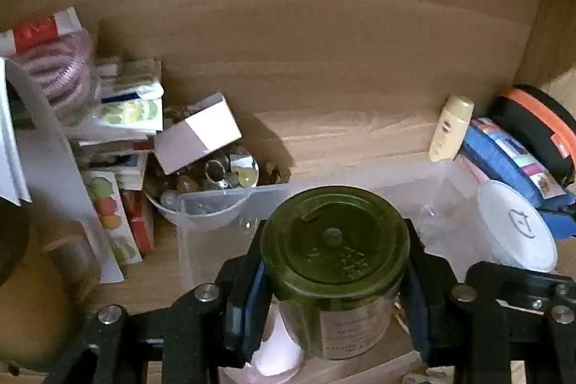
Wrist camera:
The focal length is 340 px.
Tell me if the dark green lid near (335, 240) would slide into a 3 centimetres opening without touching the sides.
nope

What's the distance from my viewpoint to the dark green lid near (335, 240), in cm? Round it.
9 centimetres

